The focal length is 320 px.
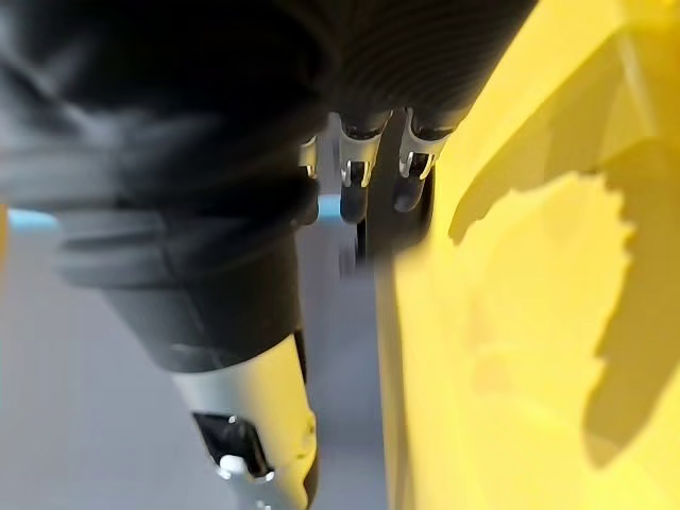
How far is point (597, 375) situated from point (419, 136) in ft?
0.379

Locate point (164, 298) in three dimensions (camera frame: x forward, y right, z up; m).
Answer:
(0.061, -0.032, -0.006)

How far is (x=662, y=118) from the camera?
0.326 feet

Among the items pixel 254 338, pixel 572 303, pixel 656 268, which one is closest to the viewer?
pixel 254 338

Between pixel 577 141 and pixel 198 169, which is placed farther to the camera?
pixel 577 141

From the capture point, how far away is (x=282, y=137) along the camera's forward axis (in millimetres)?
52

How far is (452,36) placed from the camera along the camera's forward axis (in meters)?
0.063

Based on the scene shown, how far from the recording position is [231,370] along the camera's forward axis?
0.075 metres

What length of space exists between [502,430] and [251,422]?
0.147 meters

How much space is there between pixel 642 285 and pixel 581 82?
8.2 centimetres

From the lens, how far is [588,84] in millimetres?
123

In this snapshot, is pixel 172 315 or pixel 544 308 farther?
pixel 544 308

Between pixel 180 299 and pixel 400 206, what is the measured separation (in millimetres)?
156

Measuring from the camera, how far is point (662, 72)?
99 millimetres

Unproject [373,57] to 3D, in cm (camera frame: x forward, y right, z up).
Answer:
(6.3, 0.8, 4.1)

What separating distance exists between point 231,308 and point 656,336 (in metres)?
0.130

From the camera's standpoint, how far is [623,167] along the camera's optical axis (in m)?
0.112

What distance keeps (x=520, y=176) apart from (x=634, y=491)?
0.132 m

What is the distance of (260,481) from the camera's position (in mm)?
104

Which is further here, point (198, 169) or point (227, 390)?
point (227, 390)

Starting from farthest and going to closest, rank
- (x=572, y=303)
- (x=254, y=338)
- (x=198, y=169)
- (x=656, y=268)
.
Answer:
(x=572, y=303), (x=656, y=268), (x=254, y=338), (x=198, y=169)

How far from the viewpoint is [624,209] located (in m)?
0.111

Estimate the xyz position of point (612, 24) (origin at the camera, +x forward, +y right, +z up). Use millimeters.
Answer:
(112, 101, 87)
